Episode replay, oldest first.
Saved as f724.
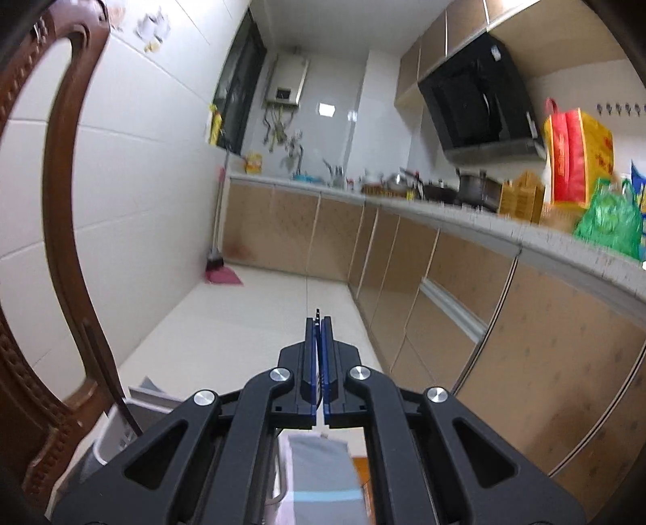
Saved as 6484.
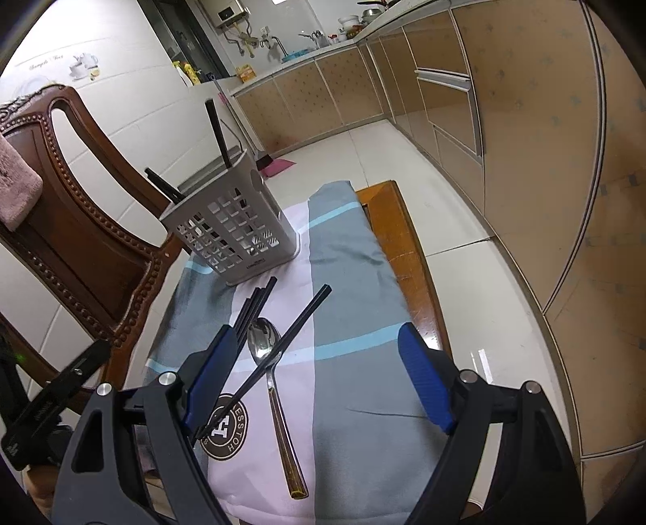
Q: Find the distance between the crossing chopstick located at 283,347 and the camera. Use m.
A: around 0.25 metres
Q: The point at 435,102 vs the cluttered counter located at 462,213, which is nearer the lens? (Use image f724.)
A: the cluttered counter located at 462,213
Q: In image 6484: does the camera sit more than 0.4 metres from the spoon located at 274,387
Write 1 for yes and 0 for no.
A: 0
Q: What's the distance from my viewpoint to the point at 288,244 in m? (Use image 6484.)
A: around 0.34 metres
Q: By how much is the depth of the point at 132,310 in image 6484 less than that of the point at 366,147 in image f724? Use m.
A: 1.73 metres
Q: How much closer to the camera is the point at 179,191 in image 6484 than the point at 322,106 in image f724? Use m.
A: 1.85 metres
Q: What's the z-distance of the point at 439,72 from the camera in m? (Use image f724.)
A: around 1.10 metres
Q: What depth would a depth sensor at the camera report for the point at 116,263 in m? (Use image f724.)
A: around 0.68 metres
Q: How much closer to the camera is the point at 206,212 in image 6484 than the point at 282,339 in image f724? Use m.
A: 0.95 metres
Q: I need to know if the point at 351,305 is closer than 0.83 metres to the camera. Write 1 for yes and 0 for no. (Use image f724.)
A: 0
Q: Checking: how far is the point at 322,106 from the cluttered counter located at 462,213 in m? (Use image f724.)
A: around 2.12 metres
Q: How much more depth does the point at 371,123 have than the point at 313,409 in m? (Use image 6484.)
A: around 1.72 metres
